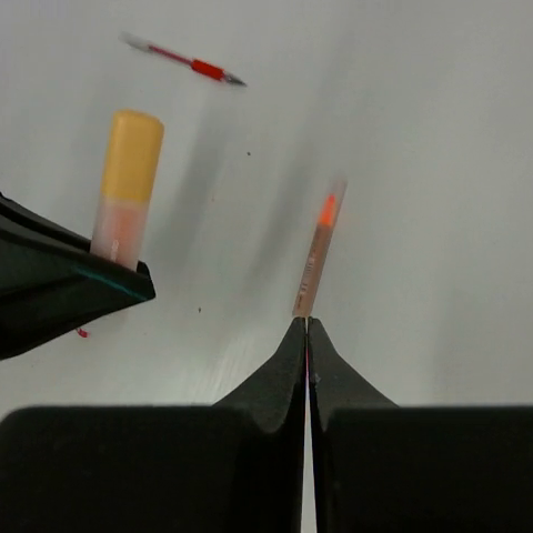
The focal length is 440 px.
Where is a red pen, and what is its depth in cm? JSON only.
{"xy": [200, 67], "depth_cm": 38.7}
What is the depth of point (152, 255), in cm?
36.2
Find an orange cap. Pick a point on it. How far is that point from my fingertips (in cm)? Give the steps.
Where the fingertips would meet: at (305, 328), depth ≈ 14.9 cm
Orange cap: at (137, 132), depth ≈ 19.6 cm
Ahead = object depth - fingertip depth = 19.6 - 14.9 = 4.7 cm
Right of the fingertips ≈ -7.7 cm
Down from the fingertips ≈ -8.2 cm
Distance = √(ahead² + right² + down²) = √(4.7² + (-7.7)² + (-8.2)²) = 12.2 cm
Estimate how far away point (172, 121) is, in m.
0.384
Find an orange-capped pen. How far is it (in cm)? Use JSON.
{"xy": [331, 205], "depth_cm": 35.2}
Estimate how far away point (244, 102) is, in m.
0.380
